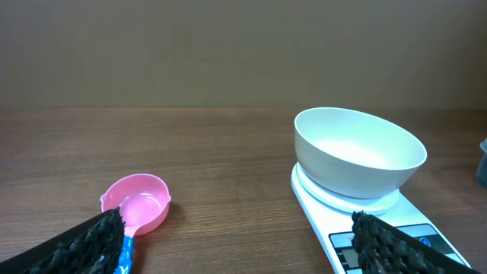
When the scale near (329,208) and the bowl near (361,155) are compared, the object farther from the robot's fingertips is the bowl.
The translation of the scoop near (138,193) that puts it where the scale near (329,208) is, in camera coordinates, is 0.246 meters to the right, 0.017 meters down and 0.004 meters back.
